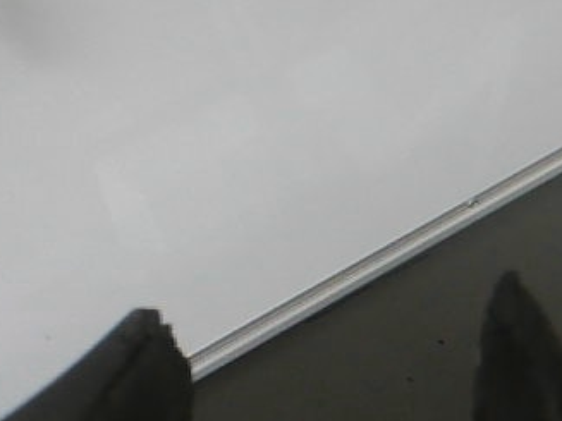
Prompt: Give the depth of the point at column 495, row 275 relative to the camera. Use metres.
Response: Maybe 1.209m.

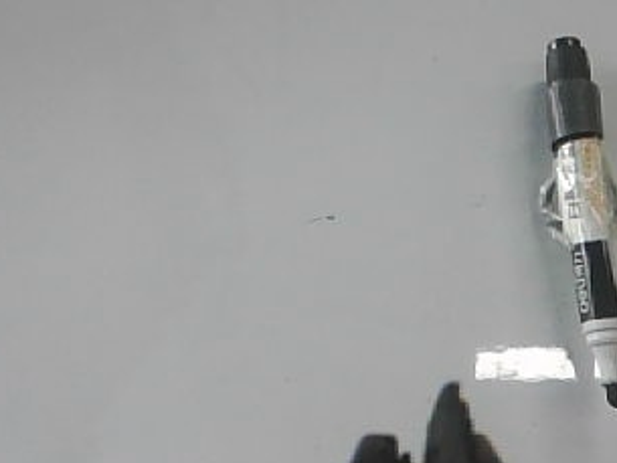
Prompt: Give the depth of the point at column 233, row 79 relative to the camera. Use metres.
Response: Maybe 0.396m.

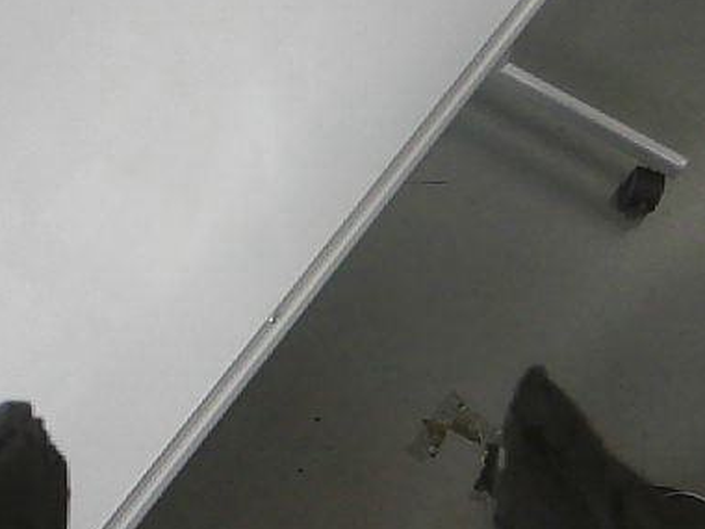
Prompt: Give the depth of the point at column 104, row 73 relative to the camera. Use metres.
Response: Maybe 0.379m.

